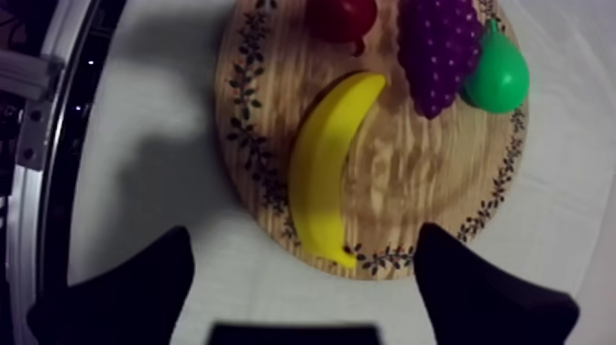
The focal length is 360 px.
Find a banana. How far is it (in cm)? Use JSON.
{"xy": [328, 129], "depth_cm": 22.9}
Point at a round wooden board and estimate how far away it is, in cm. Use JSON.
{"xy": [431, 169], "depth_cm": 30.1}
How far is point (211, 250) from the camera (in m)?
0.25
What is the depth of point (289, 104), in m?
0.25
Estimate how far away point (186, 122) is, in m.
0.23
